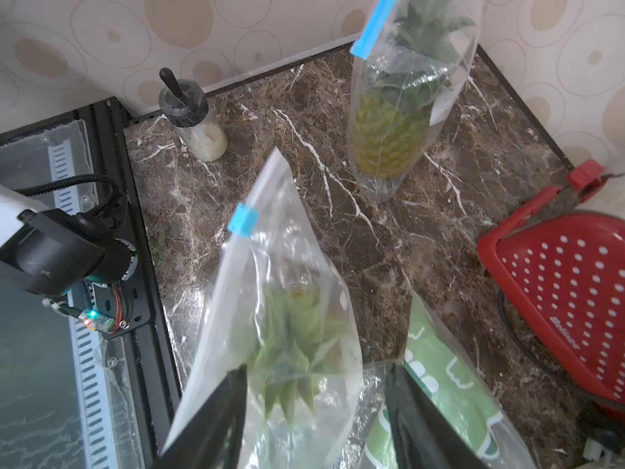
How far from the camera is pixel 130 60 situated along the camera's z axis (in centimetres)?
47.3

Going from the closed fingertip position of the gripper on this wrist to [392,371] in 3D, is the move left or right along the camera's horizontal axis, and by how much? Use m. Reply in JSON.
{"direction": "right", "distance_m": 0.025}

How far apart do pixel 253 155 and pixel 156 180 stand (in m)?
0.171

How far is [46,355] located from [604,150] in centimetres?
91.9

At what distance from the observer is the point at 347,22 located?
0.577 meters

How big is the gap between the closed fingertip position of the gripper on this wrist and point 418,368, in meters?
0.230

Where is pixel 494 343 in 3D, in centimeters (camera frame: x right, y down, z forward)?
(26.3, 14.6, 37.5)

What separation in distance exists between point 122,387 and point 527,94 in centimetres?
83.7

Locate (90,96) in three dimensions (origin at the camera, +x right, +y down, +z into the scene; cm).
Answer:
(-41.5, -24.1, 49.5)

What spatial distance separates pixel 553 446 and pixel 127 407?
566 mm

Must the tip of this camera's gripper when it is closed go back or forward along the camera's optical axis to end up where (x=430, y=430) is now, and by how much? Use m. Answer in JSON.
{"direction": "back", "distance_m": 0.031}

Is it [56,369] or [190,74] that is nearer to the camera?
[56,369]

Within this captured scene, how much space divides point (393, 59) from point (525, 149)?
39.8cm

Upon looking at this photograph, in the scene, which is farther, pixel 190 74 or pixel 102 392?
pixel 190 74

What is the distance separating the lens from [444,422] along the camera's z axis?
6.7cm

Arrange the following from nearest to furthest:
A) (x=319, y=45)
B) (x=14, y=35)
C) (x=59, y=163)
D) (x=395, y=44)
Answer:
(x=395, y=44) → (x=14, y=35) → (x=59, y=163) → (x=319, y=45)

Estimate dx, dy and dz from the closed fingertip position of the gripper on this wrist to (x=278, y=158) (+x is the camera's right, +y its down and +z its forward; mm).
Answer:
(-20, -88, 45)

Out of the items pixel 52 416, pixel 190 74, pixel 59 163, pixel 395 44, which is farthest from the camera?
pixel 190 74

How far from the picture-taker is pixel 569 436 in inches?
13.44

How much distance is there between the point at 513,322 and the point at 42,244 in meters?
0.598

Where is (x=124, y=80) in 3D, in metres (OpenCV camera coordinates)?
(-0.352, -0.269, 0.495)

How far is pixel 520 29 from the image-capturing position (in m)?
0.482

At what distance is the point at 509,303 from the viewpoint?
39.1 cm

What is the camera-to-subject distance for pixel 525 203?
406 mm

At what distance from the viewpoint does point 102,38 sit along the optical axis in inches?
16.93

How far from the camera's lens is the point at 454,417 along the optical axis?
259mm

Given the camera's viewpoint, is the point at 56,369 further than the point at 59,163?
No
